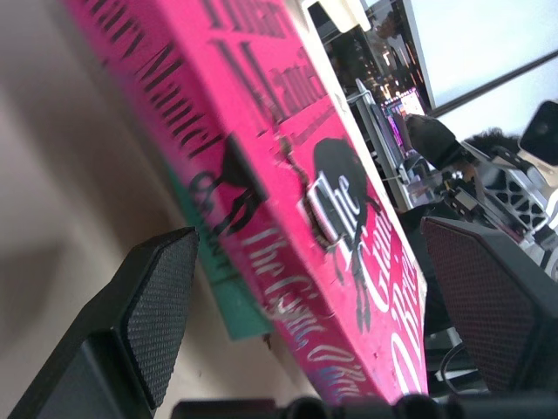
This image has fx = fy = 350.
camera depth of the surface at (452, 179): 26.8 centimeters
the surface at (542, 347) compared to the surface at (279, 141), nearer: the surface at (542, 347)
which farther the surface at (383, 367) or the surface at (149, 127): the surface at (383, 367)
farthest of the surface at (453, 294) and the surface at (388, 315): the surface at (388, 315)
line length the surface at (149, 127) to the surface at (453, 294): 9.7 centimeters
